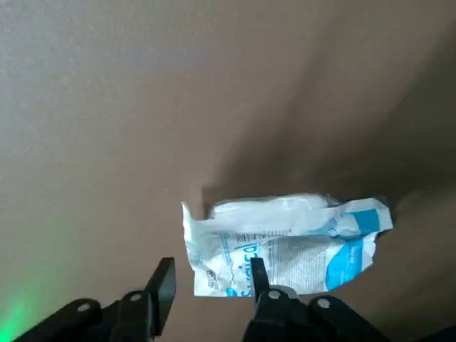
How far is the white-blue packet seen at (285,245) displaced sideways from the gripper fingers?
right by 0.041 m
